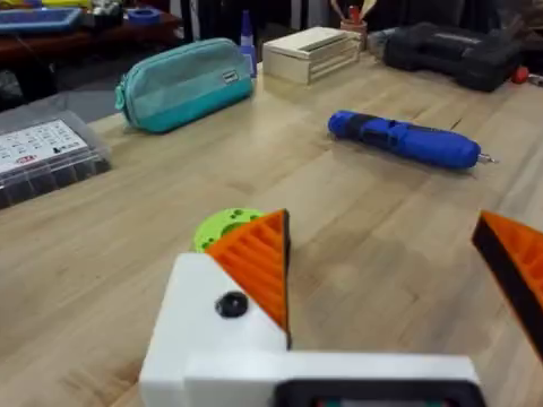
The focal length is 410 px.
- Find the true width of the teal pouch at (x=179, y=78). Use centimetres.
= 10.4
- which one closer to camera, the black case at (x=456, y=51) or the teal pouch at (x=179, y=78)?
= teal pouch
